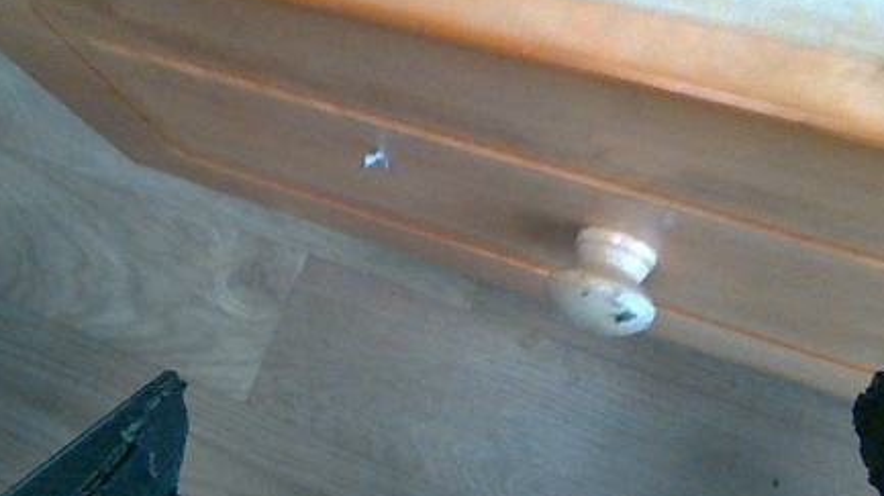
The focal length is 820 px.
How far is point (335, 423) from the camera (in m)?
0.52
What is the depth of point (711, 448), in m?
0.47
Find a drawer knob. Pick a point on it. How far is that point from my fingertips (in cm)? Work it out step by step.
Where the fingertips would meet: pixel (506, 392), depth ≈ 10.0 cm
Drawer knob: pixel (601, 296), depth ≈ 17.2 cm
Ahead = object depth - fingertip depth = 17.2 - 10.0 = 7.2 cm
Right of the fingertips ≈ 2.6 cm
Down from the fingertips ≈ -0.4 cm
Straight-line distance = √(ahead² + right² + down²) = √(7.2² + 2.6² + (-0.4)²) = 7.7 cm
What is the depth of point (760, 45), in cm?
12.1
